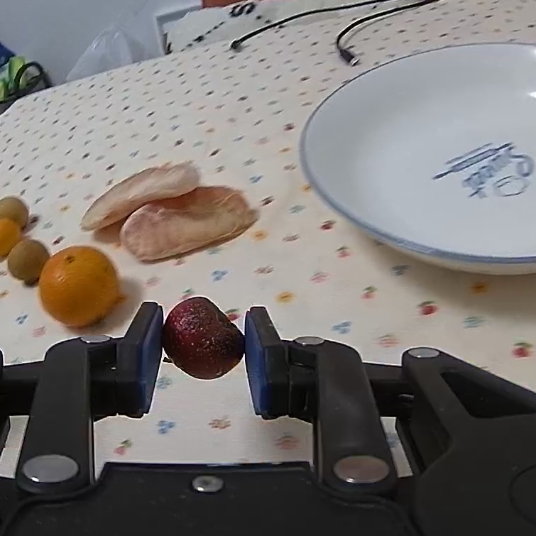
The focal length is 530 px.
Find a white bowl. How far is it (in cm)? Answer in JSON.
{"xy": [478, 158], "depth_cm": 27.2}
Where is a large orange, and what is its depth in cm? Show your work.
Location: (79, 290)
Opposite edges: (49, 314), (107, 257)
Span in pixels = √((107 − 49)² + (314 − 257)²) = 81 px
Real span ≈ 4.1 cm
Distance from the camera = focal length × real span ÷ span in pixels = 530 × 4.1 ÷ 81 = 26.8 cm
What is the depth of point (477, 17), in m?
0.458
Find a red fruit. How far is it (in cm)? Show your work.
Location: (201, 341)
Opposite edges: (176, 364), (225, 315)
Span in pixels = √((225 − 176)² + (364 − 315)²) = 69 px
Real span ≈ 1.8 cm
Distance from the camera = focal length × real span ÷ span in pixels = 530 × 1.8 ÷ 69 = 13.8 cm
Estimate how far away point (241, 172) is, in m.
0.348
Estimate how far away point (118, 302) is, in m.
0.275
